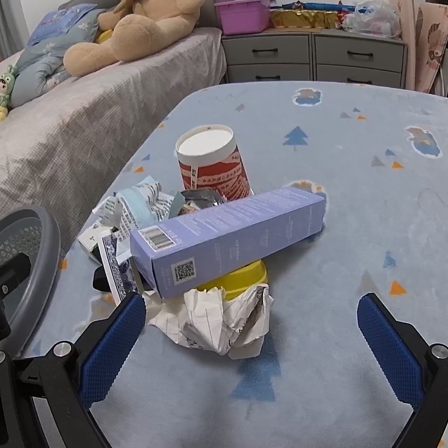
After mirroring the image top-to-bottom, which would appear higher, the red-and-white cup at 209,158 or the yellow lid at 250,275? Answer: the yellow lid
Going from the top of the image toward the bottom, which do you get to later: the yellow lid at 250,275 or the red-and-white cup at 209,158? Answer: the yellow lid
